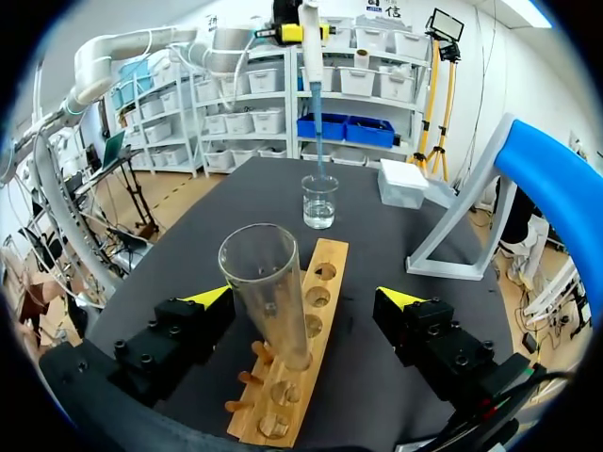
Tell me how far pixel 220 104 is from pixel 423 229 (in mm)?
2707

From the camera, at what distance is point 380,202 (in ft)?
1.440

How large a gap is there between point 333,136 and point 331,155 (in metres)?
0.280

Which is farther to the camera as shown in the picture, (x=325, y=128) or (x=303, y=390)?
(x=325, y=128)

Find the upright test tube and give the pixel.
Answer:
(268, 282)

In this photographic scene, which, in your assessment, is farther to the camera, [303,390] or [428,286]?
[428,286]

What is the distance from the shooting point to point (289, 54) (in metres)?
1.236

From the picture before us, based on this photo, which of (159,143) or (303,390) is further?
(159,143)

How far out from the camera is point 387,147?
150.9 centimetres

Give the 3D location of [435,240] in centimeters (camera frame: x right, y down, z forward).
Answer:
(18.4, 2.9, 23.6)

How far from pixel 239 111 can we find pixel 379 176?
2202 mm

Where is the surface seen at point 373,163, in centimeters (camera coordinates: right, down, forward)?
(69.4, -57.7, 188.7)

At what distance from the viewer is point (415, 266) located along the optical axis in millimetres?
273

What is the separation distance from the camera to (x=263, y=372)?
0.530 ft

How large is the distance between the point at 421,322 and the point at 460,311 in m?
0.248

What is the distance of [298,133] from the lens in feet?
5.487

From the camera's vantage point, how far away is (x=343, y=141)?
159.9 cm

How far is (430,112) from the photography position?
3.794 ft
